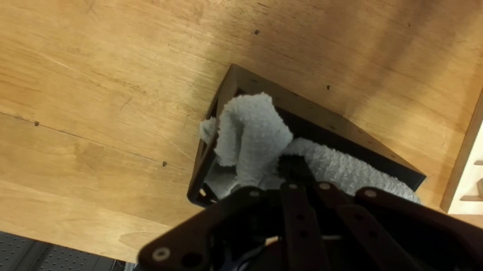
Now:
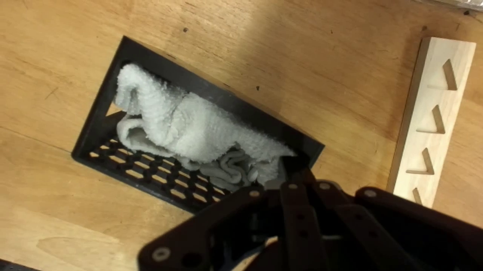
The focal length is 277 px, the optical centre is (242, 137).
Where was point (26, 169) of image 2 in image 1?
[107, 174]
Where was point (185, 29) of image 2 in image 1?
[256, 31]
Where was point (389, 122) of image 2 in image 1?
[460, 114]
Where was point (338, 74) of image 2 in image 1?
[412, 69]
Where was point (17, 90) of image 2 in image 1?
[93, 101]
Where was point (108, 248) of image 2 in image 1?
hidden
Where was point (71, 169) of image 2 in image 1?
[147, 173]
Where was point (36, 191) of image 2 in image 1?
[116, 193]
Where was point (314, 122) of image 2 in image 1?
[383, 119]
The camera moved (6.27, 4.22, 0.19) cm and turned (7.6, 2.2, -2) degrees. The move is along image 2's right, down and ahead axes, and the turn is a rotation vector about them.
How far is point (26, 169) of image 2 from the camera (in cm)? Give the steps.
Match in image 1: (107, 174)
Lens distortion: small
Without the rotation = (107, 174) rotated by (-7.6, -2.2, 2) degrees = (88, 208)
Shift in x = 88 - 26 = 62 px
Pixels from centre = 88 - 242 = -154 px
Depth = (focal length * move right - pixels from centre * move ahead) / shift = (277 * 6.27 - (-154) * 0.19) / 62 = (1736.79 - (-29.26)) / 62 = 1766.05 / 62 = 28.5 cm
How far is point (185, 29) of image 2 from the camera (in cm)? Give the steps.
Match in image 1: (256, 31)
Lens distortion: small
Without the rotation = (256, 31) rotated by (-7.6, -2.2, 2) degrees = (248, 72)
Shift in x = 248 - 185 = 63 px
Pixels from centre = 248 - 242 = 6 px
Depth = (focal length * move right - pixels from centre * move ahead) / shift = (277 * 6.27 - 6 * 0.19) / 63 = (1736.79 - 1.14) / 63 = 1735.65 / 63 = 27.6 cm
